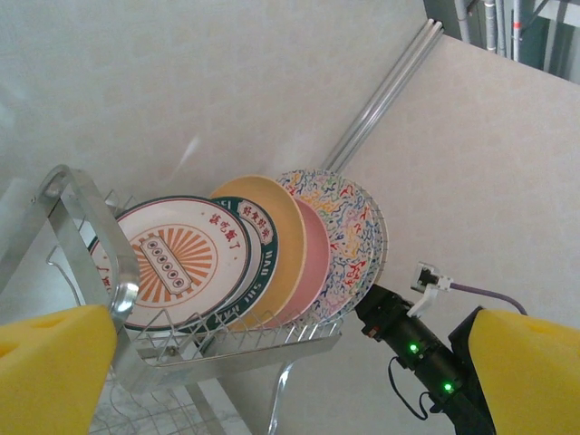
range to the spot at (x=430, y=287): 47.2 centimeters.
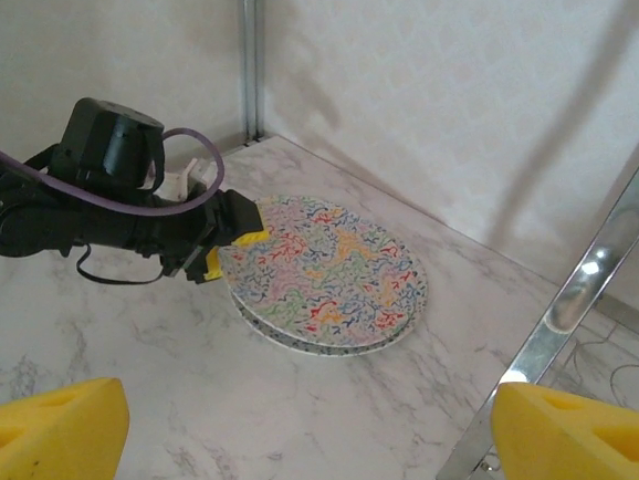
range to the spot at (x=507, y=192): 58.9 centimeters.
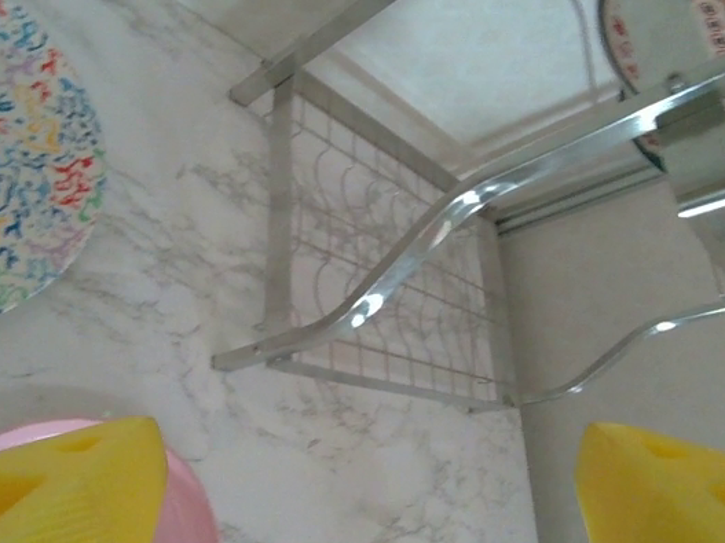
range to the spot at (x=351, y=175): 60.8 centimeters.
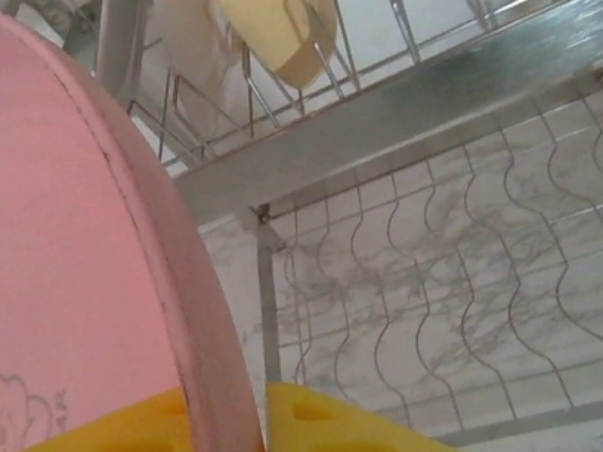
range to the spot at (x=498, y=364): 51.0 centimeters.
